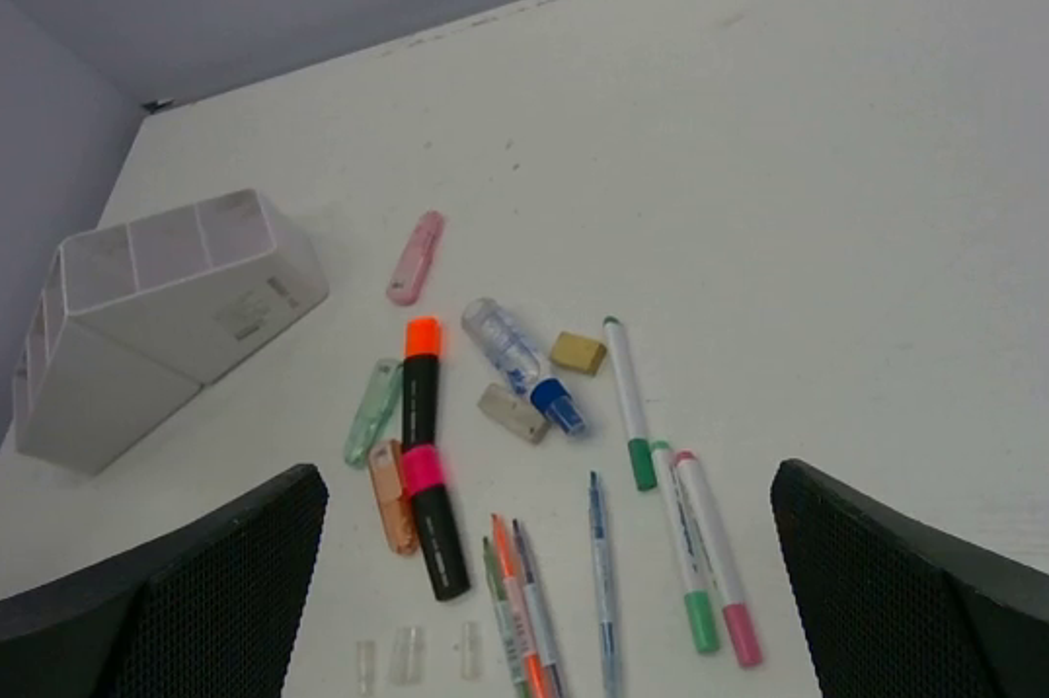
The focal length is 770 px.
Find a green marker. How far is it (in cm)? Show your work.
Location: (699, 607)
Endpoints: (661, 442), (709, 651)
Span in the image = √((709 − 661)² + (651 − 442)²) = 214 px
True span ≈ 12.0 cm
Distance from the camera = focal length × true span / span in the image = 770 × 12.0 / 214 = 43.2 cm
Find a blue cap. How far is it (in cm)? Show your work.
Location: (550, 398)
Endpoints: (537, 384), (584, 431)
Span in the image = √((584 − 537)² + (431 − 384)²) = 66 px
True span ≈ 4.3 cm
Distance from the camera = focal length × true span / span in the image = 770 × 4.3 / 66 = 50.2 cm
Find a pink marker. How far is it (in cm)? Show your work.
Location: (699, 496)
Endpoints: (684, 451), (754, 666)
Span in the image = √((754 − 684)² + (666 − 451)²) = 226 px
True span ≈ 12.2 cm
Distance from the camera = focal length × true span / span in the image = 770 × 12.2 / 226 = 41.6 cm
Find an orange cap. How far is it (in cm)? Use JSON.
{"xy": [420, 330], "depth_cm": 57.4}
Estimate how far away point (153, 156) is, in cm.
90.4
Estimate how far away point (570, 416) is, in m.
0.48
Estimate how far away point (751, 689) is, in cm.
38.9
